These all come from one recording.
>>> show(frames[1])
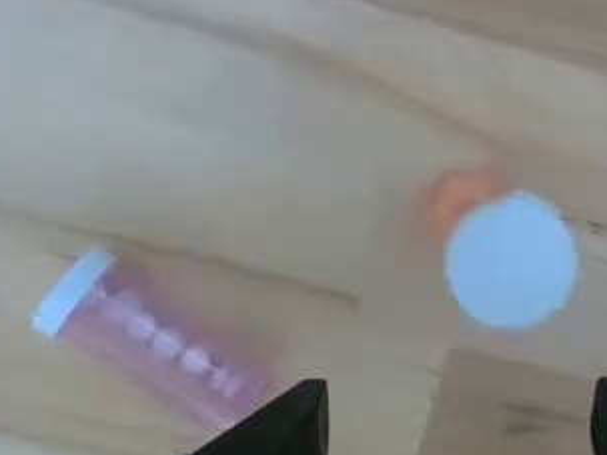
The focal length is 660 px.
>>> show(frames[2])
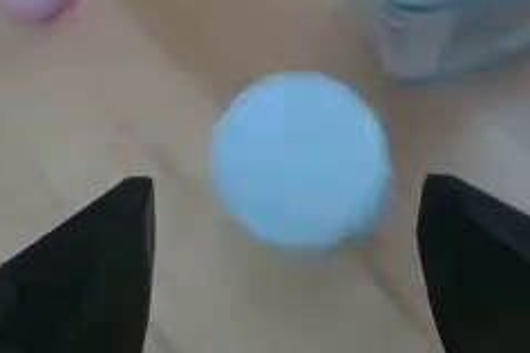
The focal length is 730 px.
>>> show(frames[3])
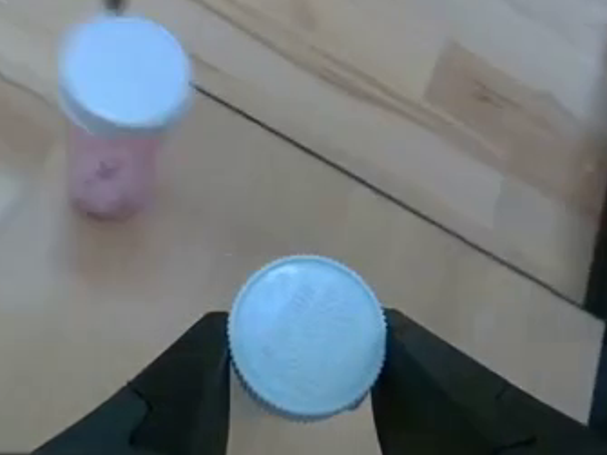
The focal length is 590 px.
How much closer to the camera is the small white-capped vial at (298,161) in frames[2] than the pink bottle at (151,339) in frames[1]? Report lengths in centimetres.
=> 8.5 centimeters
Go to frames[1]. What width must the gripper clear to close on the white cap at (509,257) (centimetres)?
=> 2.6 centimeters
